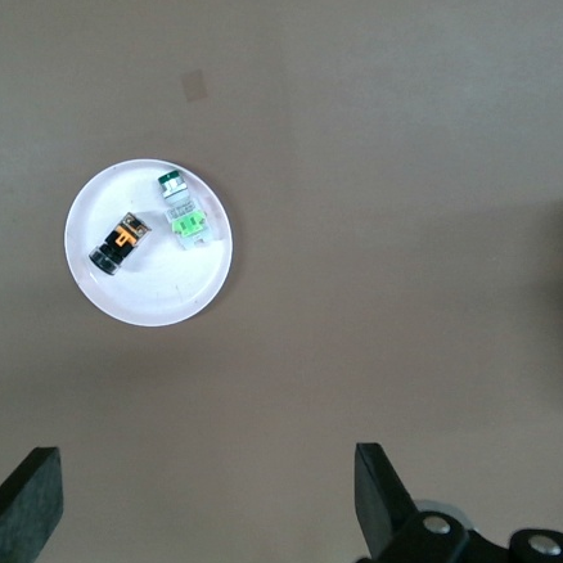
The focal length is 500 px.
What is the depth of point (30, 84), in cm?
53.7
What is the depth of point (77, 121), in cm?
54.3
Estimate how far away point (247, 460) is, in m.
0.613
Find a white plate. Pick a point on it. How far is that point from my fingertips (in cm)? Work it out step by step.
Where the fingertips would meet: pixel (211, 456), depth: about 16.4 cm
White plate: pixel (163, 284), depth: about 57.1 cm
Ahead = object depth - fingertip depth = 57.1 - 16.4 = 40.7 cm
Right of the fingertips: about -8.0 cm
Down from the fingertips: about -4.3 cm
Straight-line distance = sqrt(ahead^2 + right^2 + down^2) = sqrt(40.7^2 + (-8.0)^2 + (-4.3)^2) = 41.7 cm
